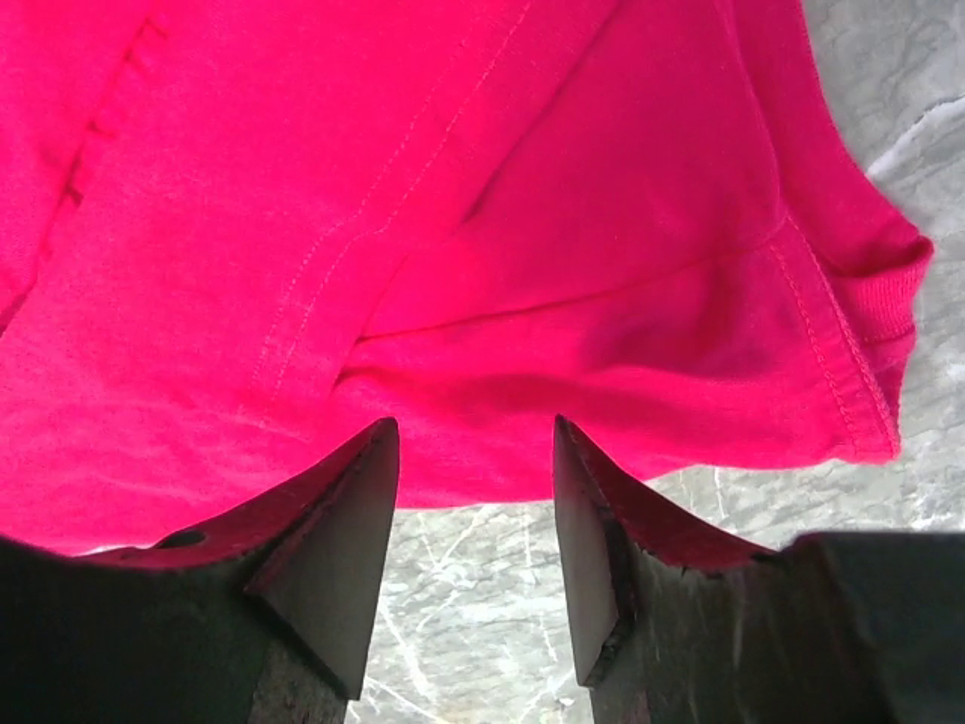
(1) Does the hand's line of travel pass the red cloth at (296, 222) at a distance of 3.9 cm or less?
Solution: No
